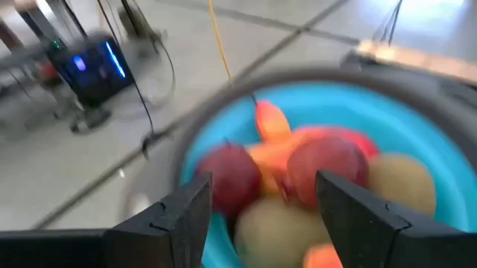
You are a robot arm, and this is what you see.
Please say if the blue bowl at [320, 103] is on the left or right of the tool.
right
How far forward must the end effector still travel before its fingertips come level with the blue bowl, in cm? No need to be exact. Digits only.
12
